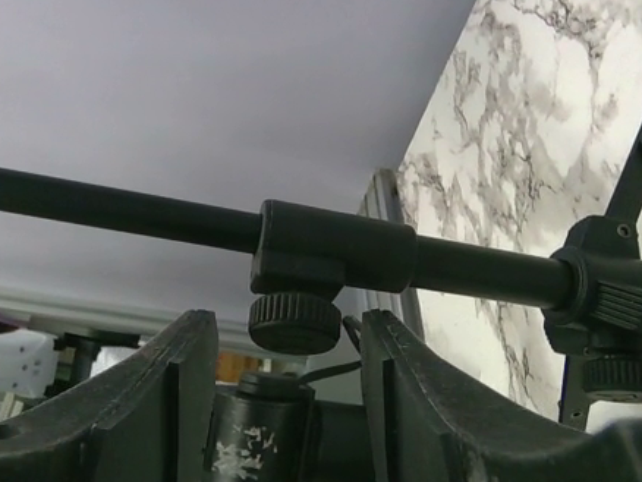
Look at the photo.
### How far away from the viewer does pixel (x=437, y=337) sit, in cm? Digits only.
40

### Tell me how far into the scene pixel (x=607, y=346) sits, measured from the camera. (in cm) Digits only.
16

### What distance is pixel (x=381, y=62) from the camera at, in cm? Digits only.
53

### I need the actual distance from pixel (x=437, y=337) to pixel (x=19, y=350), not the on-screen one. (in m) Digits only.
0.41

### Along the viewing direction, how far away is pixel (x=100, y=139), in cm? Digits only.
58

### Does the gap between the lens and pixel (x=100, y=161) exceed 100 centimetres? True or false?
False

